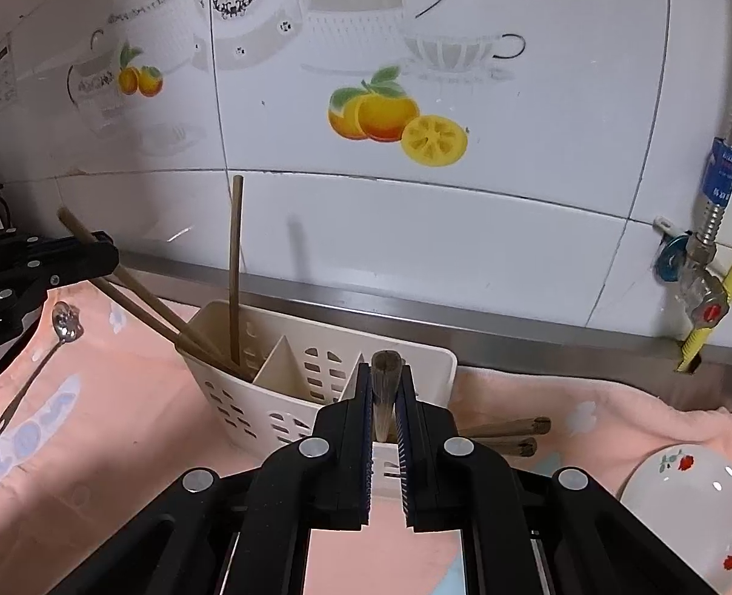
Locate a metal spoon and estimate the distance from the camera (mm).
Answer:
(59, 330), 425 mm

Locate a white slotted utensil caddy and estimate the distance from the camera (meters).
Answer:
[319, 379], 0.300 meters

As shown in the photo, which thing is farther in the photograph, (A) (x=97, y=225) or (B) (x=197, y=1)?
(A) (x=97, y=225)

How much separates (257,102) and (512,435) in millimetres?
372

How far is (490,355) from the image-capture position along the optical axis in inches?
12.10

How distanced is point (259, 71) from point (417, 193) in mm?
153

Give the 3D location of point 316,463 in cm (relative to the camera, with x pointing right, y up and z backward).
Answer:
(-1.0, -3.4, -7.1)

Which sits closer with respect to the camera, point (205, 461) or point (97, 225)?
point (205, 461)

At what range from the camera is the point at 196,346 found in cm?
24.6

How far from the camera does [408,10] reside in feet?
0.602

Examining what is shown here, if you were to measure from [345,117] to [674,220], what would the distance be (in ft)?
0.865

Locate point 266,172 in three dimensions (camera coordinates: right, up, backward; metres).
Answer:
(-0.083, 0.102, -0.288)

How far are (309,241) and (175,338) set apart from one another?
0.141 m

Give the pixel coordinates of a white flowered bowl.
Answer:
(689, 507)

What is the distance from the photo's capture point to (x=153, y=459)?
31.0 centimetres

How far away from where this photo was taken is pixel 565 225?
0.245m

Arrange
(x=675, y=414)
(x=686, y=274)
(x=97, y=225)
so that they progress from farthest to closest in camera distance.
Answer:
(x=97, y=225) → (x=675, y=414) → (x=686, y=274)

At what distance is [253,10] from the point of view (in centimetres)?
20.2

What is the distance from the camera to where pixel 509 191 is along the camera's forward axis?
0.244 meters

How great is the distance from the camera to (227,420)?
295 millimetres
